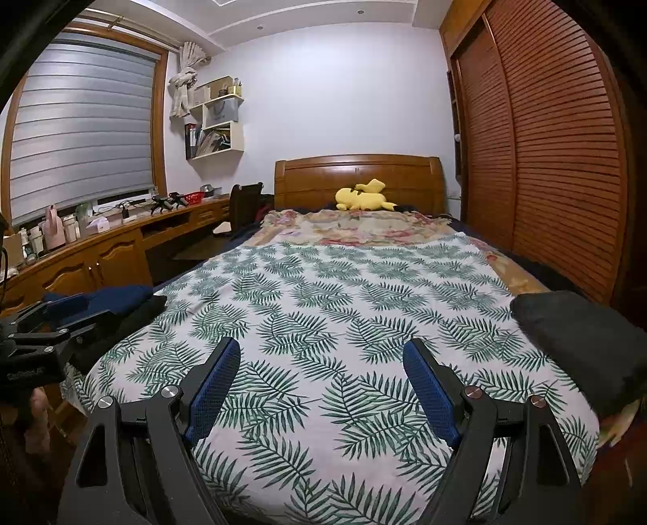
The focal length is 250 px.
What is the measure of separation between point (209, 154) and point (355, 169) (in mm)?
1331

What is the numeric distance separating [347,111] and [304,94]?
43.1cm

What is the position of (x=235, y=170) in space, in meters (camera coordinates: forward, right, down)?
(2.204, -0.861, -0.936)

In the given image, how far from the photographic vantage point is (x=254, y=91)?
1942 mm

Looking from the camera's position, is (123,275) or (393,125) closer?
(123,275)

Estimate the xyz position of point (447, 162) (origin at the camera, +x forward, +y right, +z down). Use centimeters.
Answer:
(185.2, 103.7, -89.7)

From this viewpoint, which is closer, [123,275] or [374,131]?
[123,275]

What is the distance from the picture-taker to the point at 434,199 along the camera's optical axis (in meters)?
1.924

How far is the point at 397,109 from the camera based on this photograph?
1806 mm

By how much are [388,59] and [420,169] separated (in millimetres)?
1113

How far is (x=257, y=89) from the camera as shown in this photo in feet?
6.325

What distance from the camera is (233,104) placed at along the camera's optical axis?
1871 mm

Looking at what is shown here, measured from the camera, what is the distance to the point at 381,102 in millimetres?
1813

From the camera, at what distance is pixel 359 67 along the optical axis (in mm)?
1736

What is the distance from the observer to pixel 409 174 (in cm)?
191.9

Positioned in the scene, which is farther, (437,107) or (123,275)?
(437,107)

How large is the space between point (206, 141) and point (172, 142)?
35.1cm
